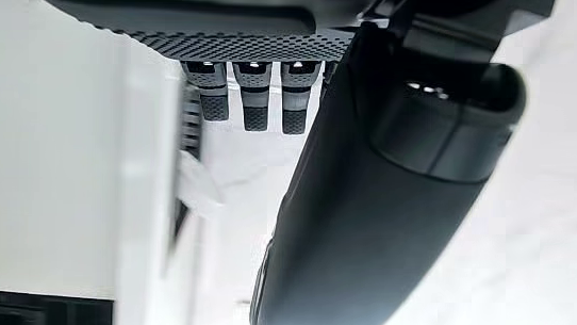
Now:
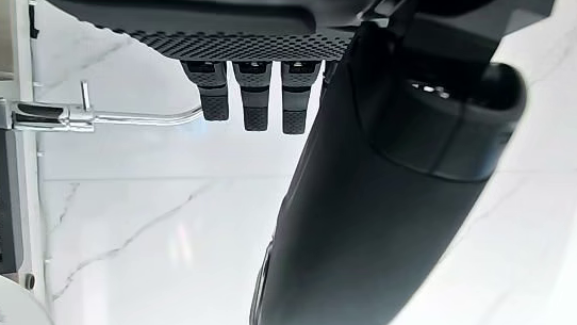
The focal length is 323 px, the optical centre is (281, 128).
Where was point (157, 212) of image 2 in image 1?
[271, 153]
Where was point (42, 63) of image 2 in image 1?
hidden
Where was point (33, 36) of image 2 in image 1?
hidden
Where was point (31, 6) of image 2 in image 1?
hidden
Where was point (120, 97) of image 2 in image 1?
hidden
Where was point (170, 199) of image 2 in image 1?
[281, 146]
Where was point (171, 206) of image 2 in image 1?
[281, 151]
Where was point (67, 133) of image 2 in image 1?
hidden
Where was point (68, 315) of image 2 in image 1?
[207, 211]
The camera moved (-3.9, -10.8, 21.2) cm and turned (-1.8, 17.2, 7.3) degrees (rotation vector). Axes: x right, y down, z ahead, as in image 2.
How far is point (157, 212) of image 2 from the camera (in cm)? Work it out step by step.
In image 1: (271, 153)
Lens distortion: small
Without the rotation = (271, 153) rotated by (1.8, -17.2, -7.3) degrees = (173, 151)
Shift in y = 151 - 212 = -61 px
Pixels from centre = 151 - 128 = 23 px
Depth = (focal length * move down - pixels from centre * move ahead) / shift = (323 * (-10.8) - 23 * 21.2) / (-61) = (-3488.4 - 487.6) / (-61) = -3976 / (-61) = 65.2 cm
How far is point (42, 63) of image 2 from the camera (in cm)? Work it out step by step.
In image 1: hidden, so can't triangulate
Estimated depth ~ 53.2 cm
